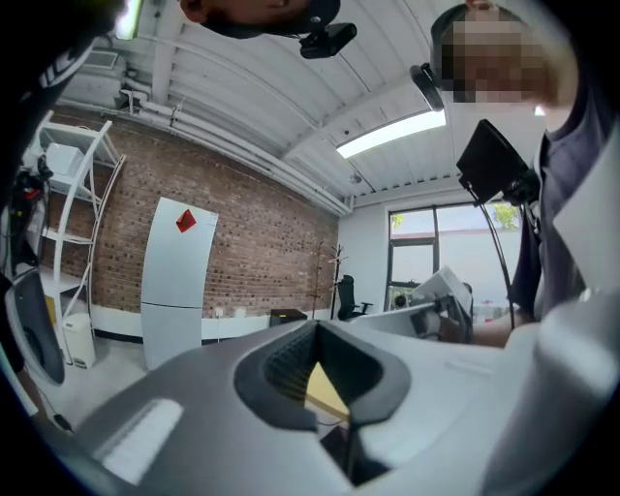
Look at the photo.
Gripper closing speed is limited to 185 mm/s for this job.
<question>The spot at (299, 241) or the brick wall at (262, 242), farther from camera?</question>
<answer>the spot at (299, 241)</answer>
<question>The spot at (337, 280) nearer to the lens than the spot at (259, 118)? Answer yes or no.</question>
<answer>no</answer>
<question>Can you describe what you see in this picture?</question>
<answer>A fisheye view past dark gripper jaws shows a room with a brick wall, a tall white fridge-like unit, white shelving, a window, and people wearing head-mounted devices close to the camera.</answer>
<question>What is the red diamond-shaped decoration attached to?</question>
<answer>The tall white fridge-like unit</answer>
<question>Distance of the brick wall at (262, 242) relative to the spot at (309, 273)? (in feet)</question>
<answer>3.5 feet</answer>
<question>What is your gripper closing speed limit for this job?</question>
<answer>185 mm/s</answer>
<question>Could you tell me how far apart the spot at (299, 241) and the spot at (406, 126) really are? (in feet)</question>
<answer>7.1 feet</answer>
